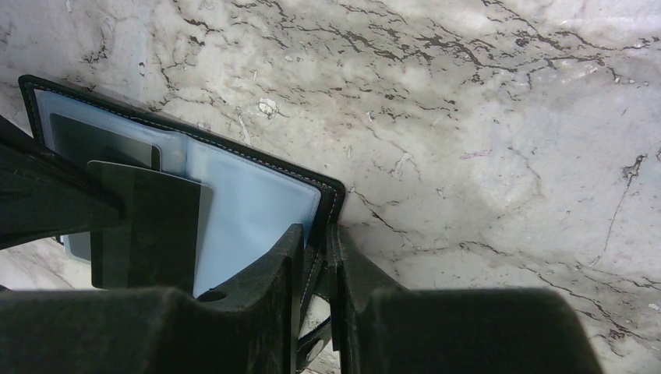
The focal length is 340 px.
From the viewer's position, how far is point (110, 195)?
0.514 feet

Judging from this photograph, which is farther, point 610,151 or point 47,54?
point 47,54

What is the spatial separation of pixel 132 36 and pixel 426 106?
0.413 feet

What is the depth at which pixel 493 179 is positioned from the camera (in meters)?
0.125

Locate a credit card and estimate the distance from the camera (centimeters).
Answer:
(148, 222), 16.4 centimeters

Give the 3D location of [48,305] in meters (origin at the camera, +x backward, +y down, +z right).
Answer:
(-0.033, 0.011, -0.028)

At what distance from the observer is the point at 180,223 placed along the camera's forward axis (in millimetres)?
165

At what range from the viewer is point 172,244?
0.558 ft

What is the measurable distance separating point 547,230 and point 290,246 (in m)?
0.096

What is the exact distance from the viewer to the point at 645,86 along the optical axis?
0.102 meters

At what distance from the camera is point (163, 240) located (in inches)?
6.65

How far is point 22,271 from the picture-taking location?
0.779 feet

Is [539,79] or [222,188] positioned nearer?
[539,79]

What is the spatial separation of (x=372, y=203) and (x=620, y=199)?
0.087 meters

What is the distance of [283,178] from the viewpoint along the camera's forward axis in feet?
0.479

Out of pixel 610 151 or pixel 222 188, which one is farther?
pixel 222 188

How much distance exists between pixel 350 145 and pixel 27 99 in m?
0.162

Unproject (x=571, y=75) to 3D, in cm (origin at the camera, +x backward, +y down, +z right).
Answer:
(-10.6, -3.6, 7.6)

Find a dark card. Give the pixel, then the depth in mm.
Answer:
(102, 140), 154 mm
